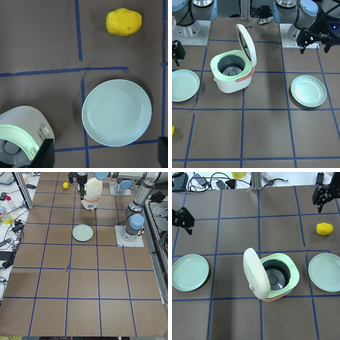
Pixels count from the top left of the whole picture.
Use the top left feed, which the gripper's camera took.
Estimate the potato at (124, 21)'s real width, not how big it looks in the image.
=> 9.0 centimetres
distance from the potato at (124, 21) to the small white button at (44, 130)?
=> 32.5 centimetres
